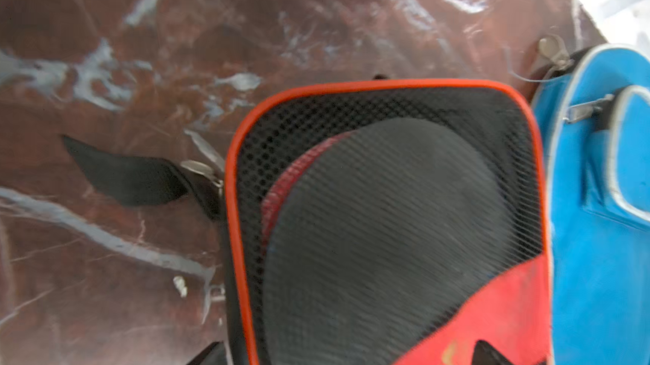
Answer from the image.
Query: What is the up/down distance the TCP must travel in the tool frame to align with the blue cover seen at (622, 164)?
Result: Up 39 millimetres
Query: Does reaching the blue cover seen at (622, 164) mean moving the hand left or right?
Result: Right
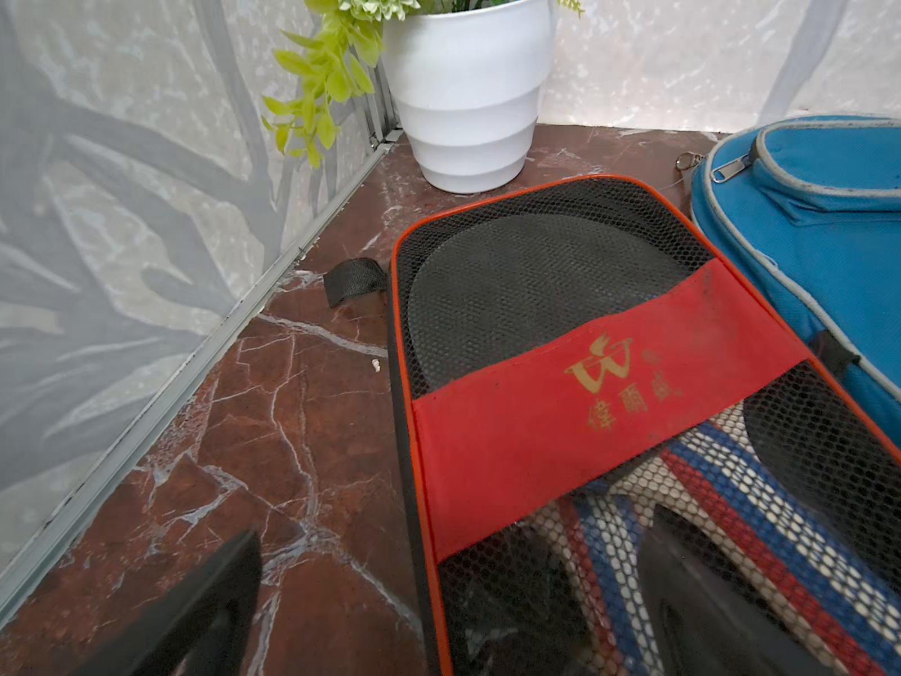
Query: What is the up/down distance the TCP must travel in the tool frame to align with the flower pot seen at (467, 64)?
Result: Up 122 millimetres
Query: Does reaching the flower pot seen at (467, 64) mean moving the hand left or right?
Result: Right
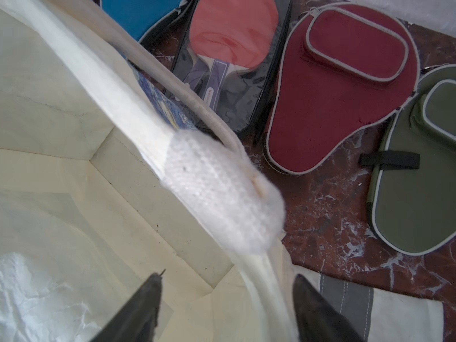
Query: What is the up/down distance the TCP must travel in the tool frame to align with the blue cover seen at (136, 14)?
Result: Up 171 millimetres
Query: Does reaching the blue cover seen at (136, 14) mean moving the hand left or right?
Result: Left
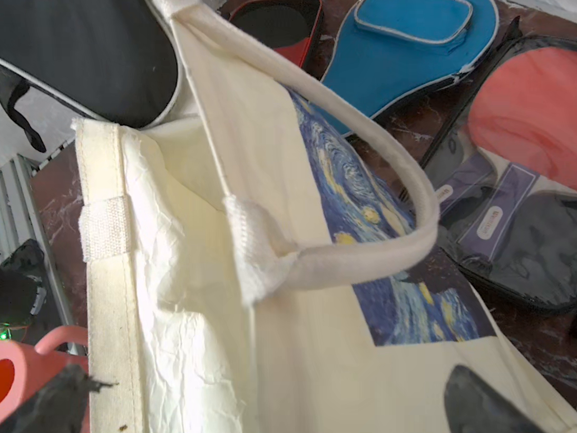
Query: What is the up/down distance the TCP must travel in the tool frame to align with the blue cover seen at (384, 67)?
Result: Up 3 millimetres
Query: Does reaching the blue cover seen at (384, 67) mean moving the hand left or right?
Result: Right
